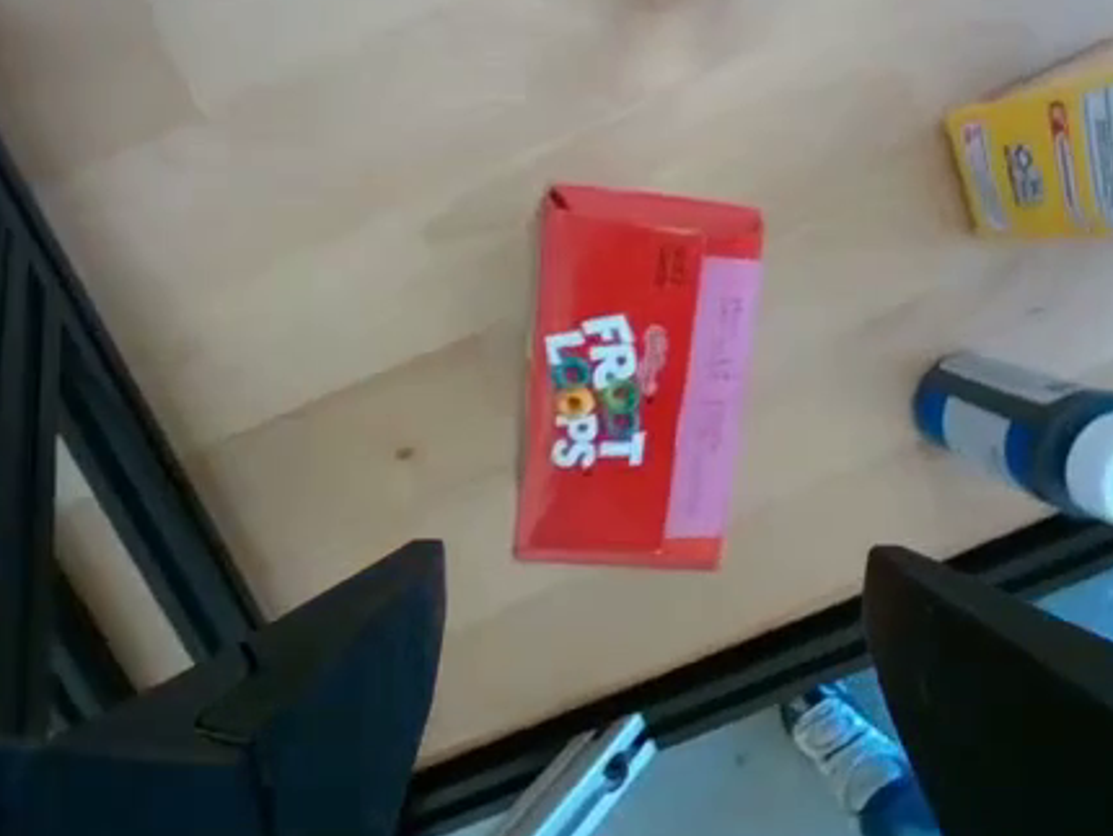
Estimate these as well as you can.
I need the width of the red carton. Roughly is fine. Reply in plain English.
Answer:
About 4 centimeters, judging by the image.
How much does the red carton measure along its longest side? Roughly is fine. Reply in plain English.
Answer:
Looks like 7 centimeters.
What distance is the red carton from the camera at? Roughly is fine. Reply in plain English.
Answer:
Estimated at 15 centimeters.
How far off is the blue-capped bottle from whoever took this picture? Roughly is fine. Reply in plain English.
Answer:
Estimated at 21 centimeters.
